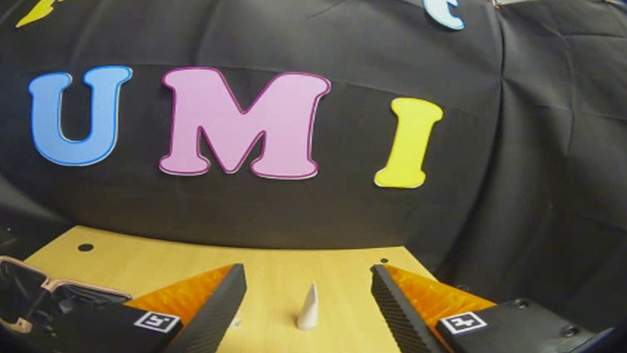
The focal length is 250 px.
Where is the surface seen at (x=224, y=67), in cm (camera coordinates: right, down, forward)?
(-19.5, -27.7, 48.1)

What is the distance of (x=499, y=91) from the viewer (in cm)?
64.3

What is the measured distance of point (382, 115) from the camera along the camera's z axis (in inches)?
23.53

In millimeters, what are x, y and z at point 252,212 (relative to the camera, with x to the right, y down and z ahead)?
(-156, 104, 627)

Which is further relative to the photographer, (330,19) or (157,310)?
(330,19)

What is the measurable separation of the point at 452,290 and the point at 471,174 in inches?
31.37

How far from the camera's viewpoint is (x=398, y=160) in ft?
2.137

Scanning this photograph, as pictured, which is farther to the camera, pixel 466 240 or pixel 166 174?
pixel 466 240

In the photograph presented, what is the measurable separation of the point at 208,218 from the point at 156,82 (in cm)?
41.6

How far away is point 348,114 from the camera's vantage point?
580 millimetres

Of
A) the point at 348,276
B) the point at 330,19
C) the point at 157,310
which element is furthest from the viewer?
the point at 348,276

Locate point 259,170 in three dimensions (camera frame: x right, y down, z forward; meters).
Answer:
(-0.126, -0.017, 0.587)

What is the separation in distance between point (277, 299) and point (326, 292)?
0.405 ft

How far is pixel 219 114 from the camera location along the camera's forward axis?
0.517 meters

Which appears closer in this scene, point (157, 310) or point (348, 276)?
point (157, 310)

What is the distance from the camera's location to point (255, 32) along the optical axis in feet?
1.531

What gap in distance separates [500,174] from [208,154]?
2.976 feet

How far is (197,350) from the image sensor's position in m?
0.060

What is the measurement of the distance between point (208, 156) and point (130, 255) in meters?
0.418

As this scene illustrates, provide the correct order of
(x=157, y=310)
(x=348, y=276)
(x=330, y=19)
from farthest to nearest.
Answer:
1. (x=348, y=276)
2. (x=330, y=19)
3. (x=157, y=310)

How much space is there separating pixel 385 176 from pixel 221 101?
462mm

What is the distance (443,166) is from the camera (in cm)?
69.2

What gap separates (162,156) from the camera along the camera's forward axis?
52.1 cm
